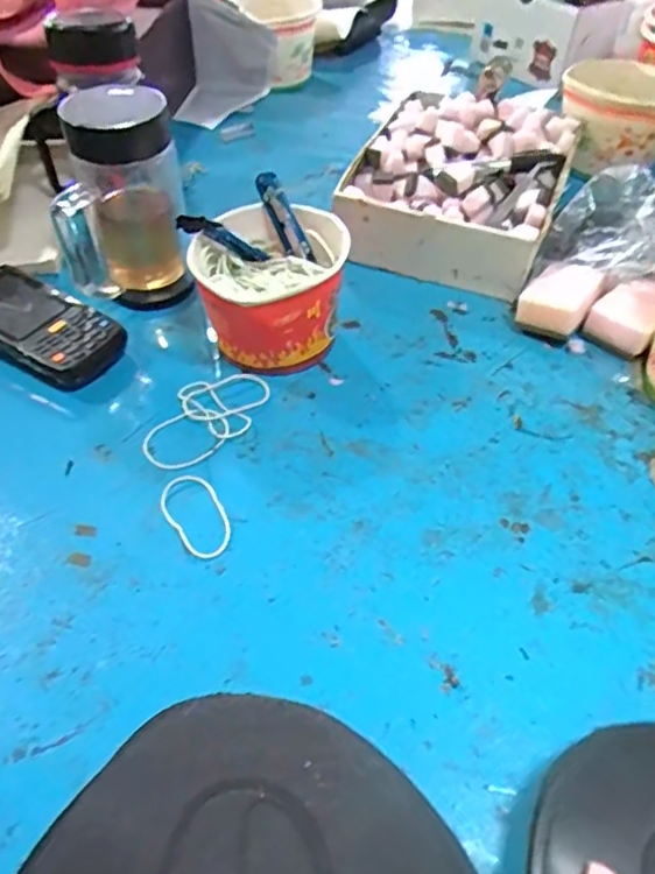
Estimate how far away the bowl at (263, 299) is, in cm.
51.5
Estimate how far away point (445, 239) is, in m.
0.61
